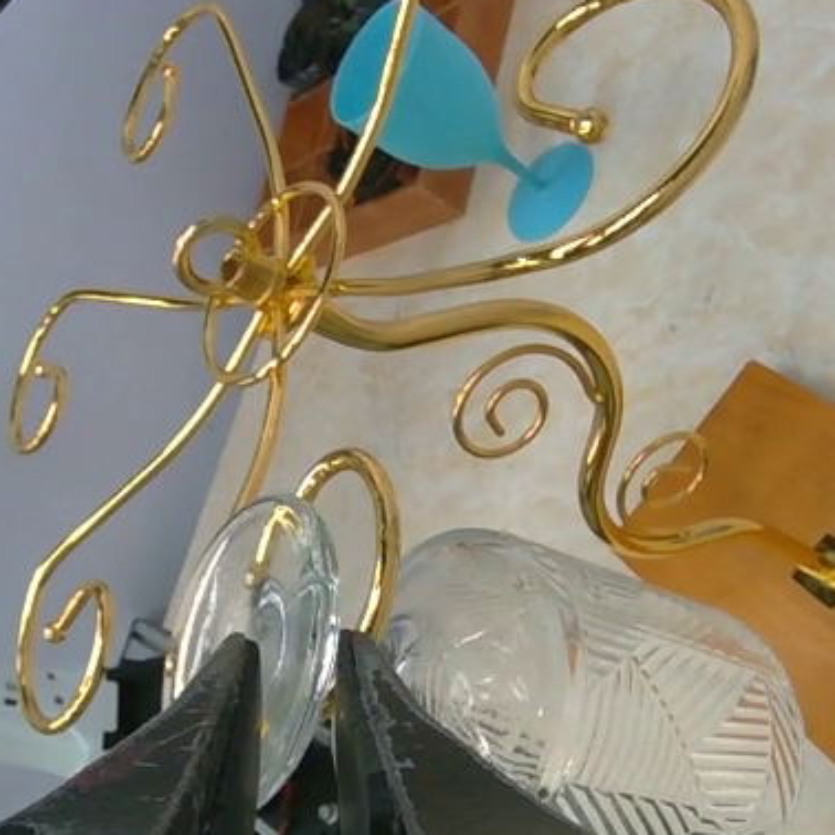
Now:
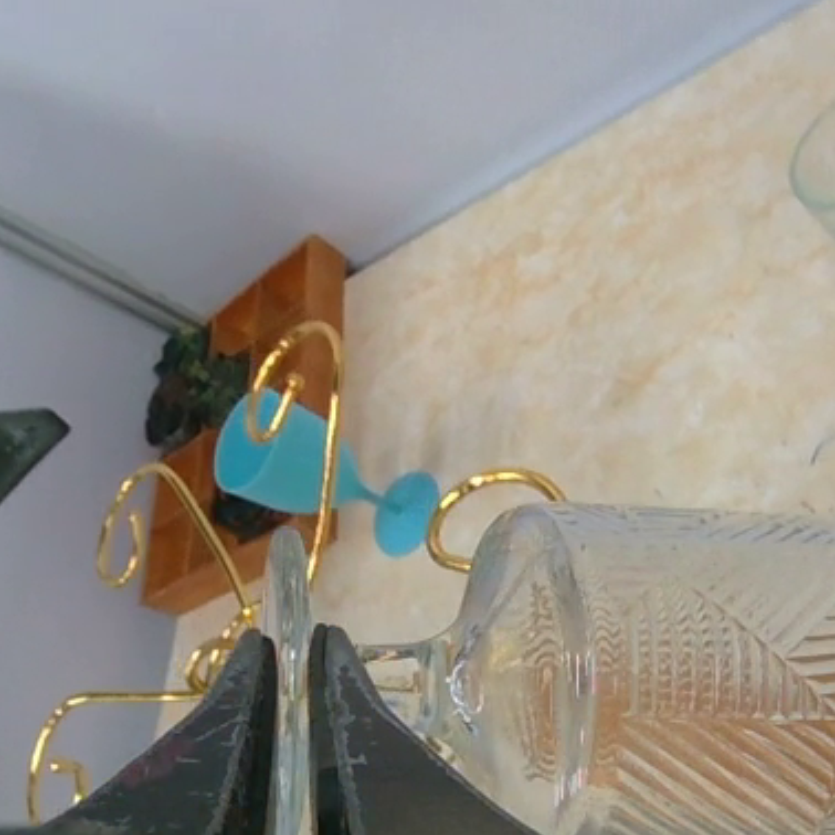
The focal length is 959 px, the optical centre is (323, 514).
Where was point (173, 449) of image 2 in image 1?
[304, 89]
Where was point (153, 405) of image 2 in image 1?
[290, 34]
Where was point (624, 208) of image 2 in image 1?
out of view
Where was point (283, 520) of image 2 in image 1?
[410, 179]
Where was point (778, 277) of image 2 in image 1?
out of view
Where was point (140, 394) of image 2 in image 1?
[278, 18]
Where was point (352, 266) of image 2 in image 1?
out of view
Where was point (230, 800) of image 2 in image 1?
on the gripper
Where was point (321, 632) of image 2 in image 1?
on the gripper
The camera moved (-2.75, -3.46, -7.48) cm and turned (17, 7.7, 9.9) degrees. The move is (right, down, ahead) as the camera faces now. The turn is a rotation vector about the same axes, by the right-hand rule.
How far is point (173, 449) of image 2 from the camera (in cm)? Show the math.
In image 1: (304, 89)
Lens distortion: small
Without the rotation = (304, 89) rotated by (-17, -7.7, -9.9) degrees = (135, 413)
Disparity in x = 135 - 173 = -38 px
Pixels from centre = 135 - 323 = -188 px
Depth = (focal length × move right - pixels from centre × move ahead) / disparity = (959 × (-2.75) - (-188) × (-7.48)) / (-38) = (-2637.25 - 1406.24) / (-38) = -4043.49 / (-38) = 106.4 cm
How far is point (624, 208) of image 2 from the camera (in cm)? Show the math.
In image 1: out of view, so can't triangulate
Estimated depth ≈ 72.7 cm
